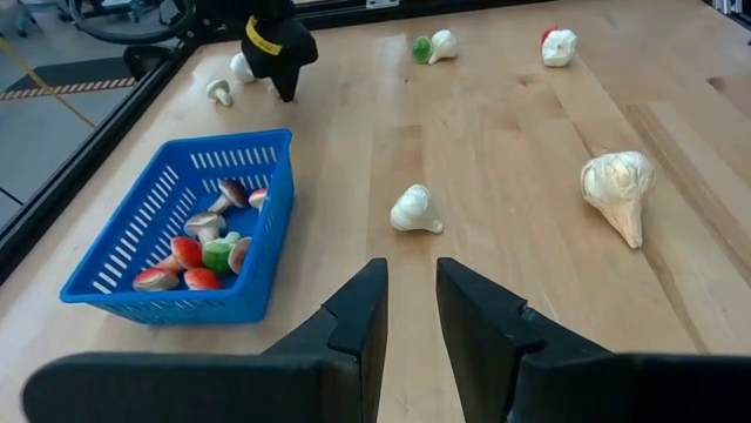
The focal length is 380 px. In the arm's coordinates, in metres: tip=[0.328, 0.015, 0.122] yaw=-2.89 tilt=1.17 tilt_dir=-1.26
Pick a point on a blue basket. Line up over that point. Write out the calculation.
Blue basket: at (140, 246)
Where the gripper would land: below the picture
Gap right in the picture ≈ -0.195 m
Gap up in the picture ≈ 0.115 m
Picture right, in the arm's axes = (cos(yaw), sin(yaw)) = (cos(-2.89), sin(-2.89)) = (-0.969, -0.249)
Picture up, in the arm's axes = (-sin(yaw), cos(yaw)) = (0.249, -0.969)
Move = gap right × picture right + gap up × picture up = -0.195 × (-0.969, -0.249) + 0.115 × (0.249, -0.969) = (0.218, -0.063) m
New position = tip + move = (0.328, 0.015) + (0.218, -0.063) = (0.546, -0.048) m
Length of the move = √(0.218² + (-0.063)²) = 0.227 m
Lined up to begin with (within 0.02 m)? 0.227 ≥ 0.02, so no
